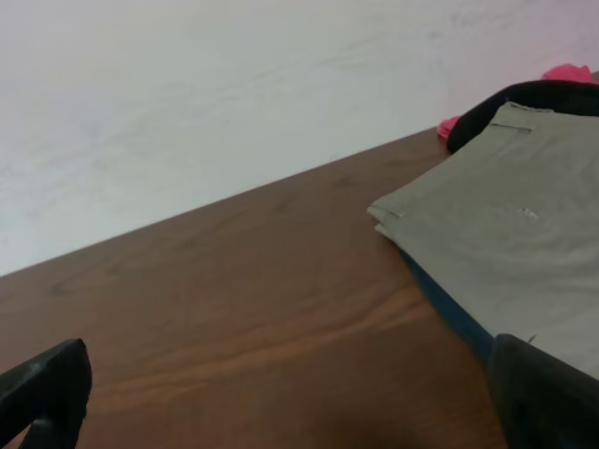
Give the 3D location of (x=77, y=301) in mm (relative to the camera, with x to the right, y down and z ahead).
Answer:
(-276, 96, 494)

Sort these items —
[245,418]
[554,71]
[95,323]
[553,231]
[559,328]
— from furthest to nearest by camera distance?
[554,71] > [95,323] > [553,231] > [245,418] > [559,328]

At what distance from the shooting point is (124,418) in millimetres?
317

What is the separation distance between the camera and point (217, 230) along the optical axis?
1.781 ft

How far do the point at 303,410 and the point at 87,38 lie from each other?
49.7 centimetres

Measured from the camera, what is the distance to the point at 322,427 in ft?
0.869

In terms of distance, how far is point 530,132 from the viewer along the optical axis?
16.43 inches

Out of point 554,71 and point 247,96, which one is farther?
point 554,71

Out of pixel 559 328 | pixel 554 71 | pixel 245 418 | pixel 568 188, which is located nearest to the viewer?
pixel 559 328

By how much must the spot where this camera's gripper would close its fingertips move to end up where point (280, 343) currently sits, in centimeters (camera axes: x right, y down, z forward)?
(-1.3, 6.5, 24.3)

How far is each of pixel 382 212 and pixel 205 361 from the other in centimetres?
21.9

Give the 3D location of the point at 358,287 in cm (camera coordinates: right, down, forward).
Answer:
(5.3, 5.7, 36.8)

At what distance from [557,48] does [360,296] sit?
0.501m

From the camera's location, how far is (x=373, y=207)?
423 millimetres

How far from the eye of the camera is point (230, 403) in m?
0.301

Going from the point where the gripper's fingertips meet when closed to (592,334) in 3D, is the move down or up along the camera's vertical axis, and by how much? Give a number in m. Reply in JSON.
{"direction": "down", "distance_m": 0.028}

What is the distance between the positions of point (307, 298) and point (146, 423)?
0.166 metres

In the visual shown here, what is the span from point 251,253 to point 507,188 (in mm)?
271

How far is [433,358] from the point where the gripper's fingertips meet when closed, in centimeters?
22.0

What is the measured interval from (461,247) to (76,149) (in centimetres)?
50.8

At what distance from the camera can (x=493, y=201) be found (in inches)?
14.41

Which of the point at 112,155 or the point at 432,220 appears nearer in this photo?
the point at 432,220

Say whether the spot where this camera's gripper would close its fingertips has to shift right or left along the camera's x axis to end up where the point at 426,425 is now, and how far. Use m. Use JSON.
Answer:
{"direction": "right", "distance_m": 0.080}

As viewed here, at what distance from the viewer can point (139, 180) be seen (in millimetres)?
585

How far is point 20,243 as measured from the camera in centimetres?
60.6

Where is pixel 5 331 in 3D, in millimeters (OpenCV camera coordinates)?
(-364, 132, 485)
